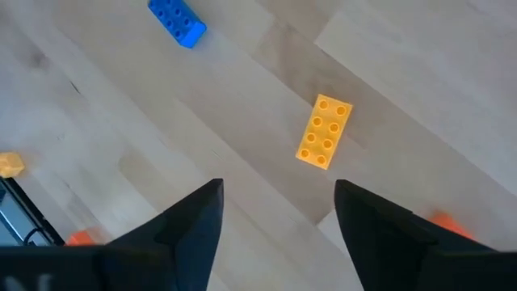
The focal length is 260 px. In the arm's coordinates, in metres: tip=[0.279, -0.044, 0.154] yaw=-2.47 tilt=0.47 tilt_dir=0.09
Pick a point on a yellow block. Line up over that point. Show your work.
Yellow block: pixel (323, 132)
Going straight down, the gripper lands at: (332, 147)
Gap right in the image ≈ -0.008 m
Gap up in the image ≈ 0.014 m
Image right, in the arm's axes = (cos(yaw), sin(yaw)) = (cos(-2.47), sin(-2.47)) = (-0.783, -0.622)
Image up, in the arm's axes = (-sin(yaw), cos(yaw)) = (0.622, -0.783)
Move = gap right × image right + gap up × image up = -0.008 × (-0.783, -0.622) + 0.014 × (0.622, -0.783) = (0.015, -0.006) m
New position = tip + move = (0.279, -0.044) + (0.015, -0.006) = (0.294, -0.050) m
Distance to move = √(0.015² + (-0.006)²) = 0.016 m
Lined up already (within 0.02 m)? 0.016 < 0.02, so yes
